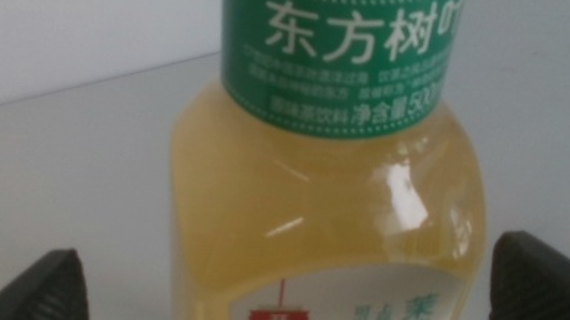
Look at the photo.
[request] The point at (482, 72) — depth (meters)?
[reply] 0.410 meters
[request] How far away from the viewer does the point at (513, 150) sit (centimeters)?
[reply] 35.1 centimeters
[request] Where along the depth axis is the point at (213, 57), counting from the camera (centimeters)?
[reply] 40.0 centimeters
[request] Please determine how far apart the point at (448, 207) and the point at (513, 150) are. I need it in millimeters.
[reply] 63 millimeters
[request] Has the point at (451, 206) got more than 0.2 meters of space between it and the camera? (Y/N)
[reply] Y
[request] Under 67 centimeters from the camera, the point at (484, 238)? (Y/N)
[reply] Y
